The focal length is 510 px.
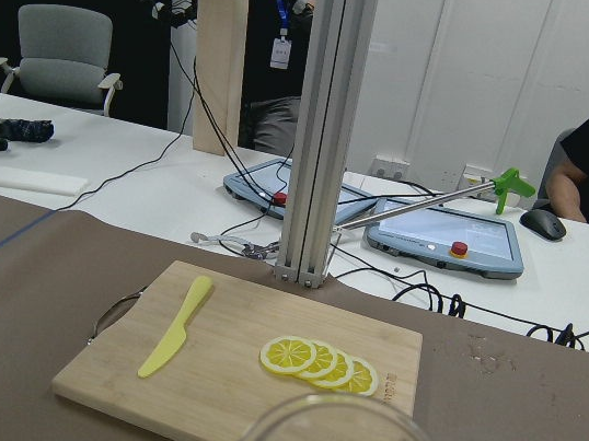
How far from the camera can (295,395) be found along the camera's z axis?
1.603 feet

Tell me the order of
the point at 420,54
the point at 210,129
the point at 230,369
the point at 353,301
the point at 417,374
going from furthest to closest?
the point at 420,54
the point at 210,129
the point at 353,301
the point at 417,374
the point at 230,369

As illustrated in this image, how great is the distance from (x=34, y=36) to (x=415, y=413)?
2564 millimetres

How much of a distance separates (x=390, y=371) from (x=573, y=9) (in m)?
2.16

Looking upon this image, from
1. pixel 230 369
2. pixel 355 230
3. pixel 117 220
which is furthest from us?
pixel 355 230

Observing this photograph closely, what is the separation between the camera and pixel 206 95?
1.28 meters

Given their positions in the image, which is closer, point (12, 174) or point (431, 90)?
point (12, 174)

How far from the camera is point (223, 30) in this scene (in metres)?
1.21

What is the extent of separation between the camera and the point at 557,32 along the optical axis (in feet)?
7.12

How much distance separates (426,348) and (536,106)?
6.752ft

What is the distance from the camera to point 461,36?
7.435 ft

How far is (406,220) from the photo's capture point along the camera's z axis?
107.7 centimetres

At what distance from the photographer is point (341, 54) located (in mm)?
538

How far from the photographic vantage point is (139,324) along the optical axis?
0.55 m

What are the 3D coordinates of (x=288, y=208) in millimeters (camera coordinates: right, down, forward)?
(-8, -15, 633)

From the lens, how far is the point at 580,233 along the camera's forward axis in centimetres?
119.8

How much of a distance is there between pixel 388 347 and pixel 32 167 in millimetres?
927

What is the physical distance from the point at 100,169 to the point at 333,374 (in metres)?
0.86

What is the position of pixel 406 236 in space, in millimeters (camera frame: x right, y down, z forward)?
(222, 33, 1007)

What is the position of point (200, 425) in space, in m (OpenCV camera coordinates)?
(-0.084, 0.183, 0.449)

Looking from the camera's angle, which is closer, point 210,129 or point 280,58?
point 210,129

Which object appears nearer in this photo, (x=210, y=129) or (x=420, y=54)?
(x=210, y=129)

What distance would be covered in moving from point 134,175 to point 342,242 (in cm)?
51.1
